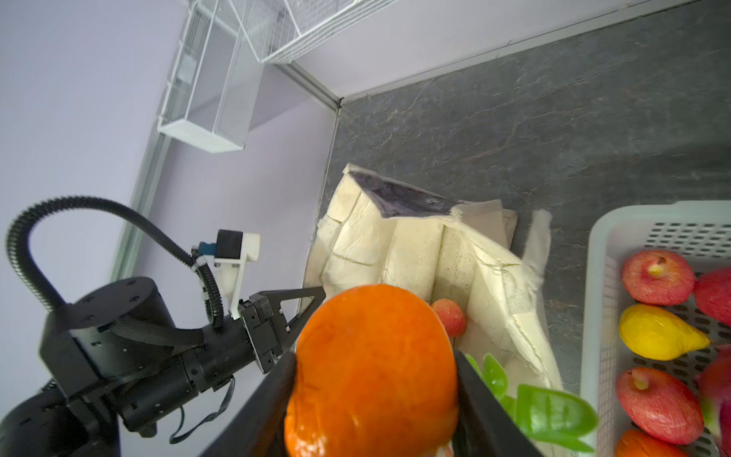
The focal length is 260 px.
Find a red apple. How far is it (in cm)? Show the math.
Location: (658, 280)
Opposite edges: (658, 250), (658, 304)
Apparent size = 304 - 250 = 54 px
Physical size ≈ 5.6 cm
Depth = focal length · physical size / apparent size = 260 · 5.6 / 54 = 27.0 cm
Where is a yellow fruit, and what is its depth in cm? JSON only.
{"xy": [656, 334], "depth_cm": 26.6}
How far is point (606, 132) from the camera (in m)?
0.374
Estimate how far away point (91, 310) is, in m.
0.198
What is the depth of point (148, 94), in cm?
49.6
